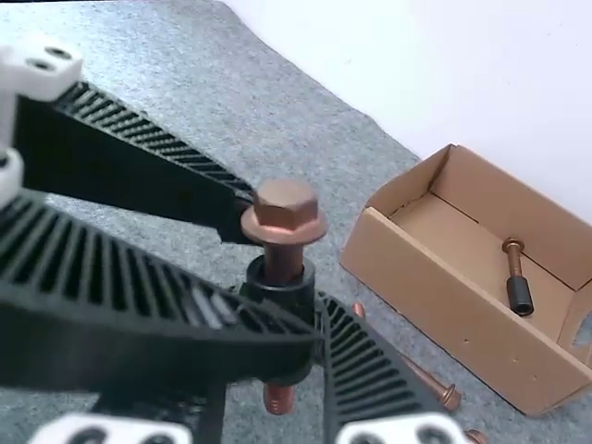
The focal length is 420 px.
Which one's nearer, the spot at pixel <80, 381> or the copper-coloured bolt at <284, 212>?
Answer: the spot at pixel <80, 381>
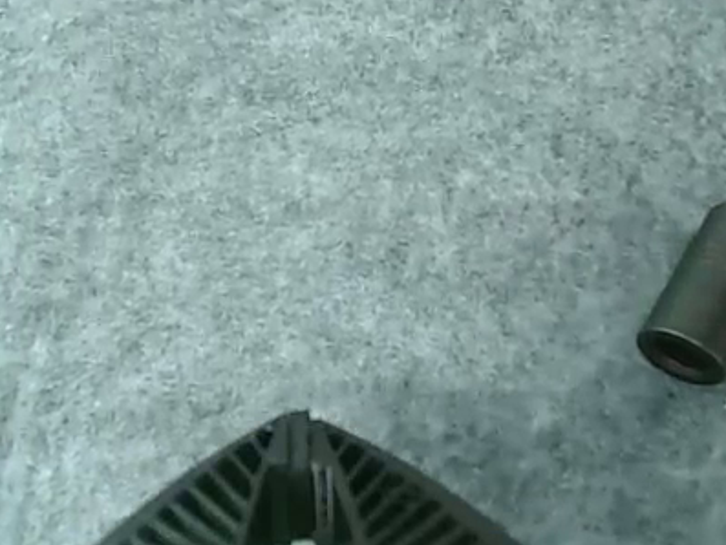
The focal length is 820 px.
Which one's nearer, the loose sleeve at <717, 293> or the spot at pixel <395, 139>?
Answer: the loose sleeve at <717, 293>
